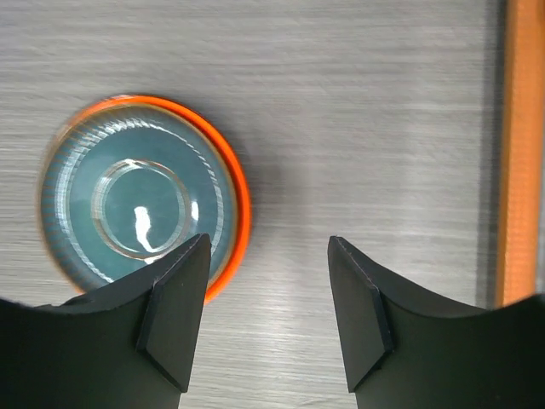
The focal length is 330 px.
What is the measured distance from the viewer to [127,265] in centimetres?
23.6

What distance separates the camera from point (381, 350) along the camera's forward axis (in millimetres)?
76

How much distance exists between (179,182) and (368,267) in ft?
0.516

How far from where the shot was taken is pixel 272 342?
0.833ft

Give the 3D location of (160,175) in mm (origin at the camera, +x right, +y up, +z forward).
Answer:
(-77, 20, 227)

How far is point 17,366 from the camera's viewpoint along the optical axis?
0.044 meters

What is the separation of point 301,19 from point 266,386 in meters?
0.273

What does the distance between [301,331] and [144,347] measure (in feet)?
0.635

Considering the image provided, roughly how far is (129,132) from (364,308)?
0.636 ft

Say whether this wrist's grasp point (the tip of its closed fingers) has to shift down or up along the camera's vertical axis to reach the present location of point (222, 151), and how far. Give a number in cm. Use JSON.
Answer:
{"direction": "up", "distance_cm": 5.2}

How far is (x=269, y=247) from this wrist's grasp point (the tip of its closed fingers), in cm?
9.9

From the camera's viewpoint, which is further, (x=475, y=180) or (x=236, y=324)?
(x=236, y=324)

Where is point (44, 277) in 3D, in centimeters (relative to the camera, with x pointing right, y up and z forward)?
(-18.5, -5.9, 26.6)

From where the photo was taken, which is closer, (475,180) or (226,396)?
(475,180)

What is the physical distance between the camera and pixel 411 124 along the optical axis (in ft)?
0.756

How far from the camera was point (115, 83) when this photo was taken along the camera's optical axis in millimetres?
247

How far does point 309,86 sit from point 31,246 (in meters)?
0.250

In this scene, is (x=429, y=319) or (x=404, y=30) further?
(x=404, y=30)

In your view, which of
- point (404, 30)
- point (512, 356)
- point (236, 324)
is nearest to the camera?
point (512, 356)

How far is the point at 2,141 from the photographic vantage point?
25.9 cm

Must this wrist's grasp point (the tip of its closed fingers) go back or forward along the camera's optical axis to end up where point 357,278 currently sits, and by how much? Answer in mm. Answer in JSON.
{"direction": "back", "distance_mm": 50}

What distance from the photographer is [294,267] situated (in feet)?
0.811

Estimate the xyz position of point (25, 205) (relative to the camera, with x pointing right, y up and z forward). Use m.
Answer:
(-0.197, -0.001, 0.262)

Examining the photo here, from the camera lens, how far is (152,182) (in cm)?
22.9

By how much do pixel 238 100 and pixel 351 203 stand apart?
0.110 meters

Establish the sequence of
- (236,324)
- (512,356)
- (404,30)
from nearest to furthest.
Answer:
1. (512,356)
2. (404,30)
3. (236,324)

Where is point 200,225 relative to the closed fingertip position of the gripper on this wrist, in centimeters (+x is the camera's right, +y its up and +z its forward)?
(-4.7, 0.3, 7.9)
